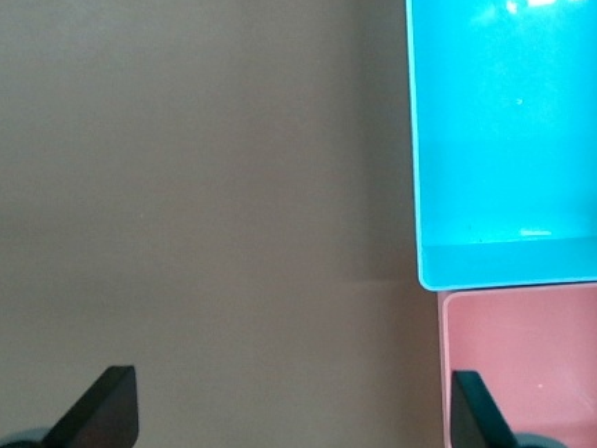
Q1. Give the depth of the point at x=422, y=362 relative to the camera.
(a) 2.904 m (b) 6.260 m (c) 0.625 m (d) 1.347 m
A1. c

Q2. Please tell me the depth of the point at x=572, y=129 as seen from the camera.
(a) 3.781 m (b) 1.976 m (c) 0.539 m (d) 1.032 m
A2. c

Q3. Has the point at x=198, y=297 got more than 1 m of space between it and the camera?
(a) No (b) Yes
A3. a

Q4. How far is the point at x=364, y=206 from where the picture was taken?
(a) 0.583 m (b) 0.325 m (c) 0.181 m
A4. a

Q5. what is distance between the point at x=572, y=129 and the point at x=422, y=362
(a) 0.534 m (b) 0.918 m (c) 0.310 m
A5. c

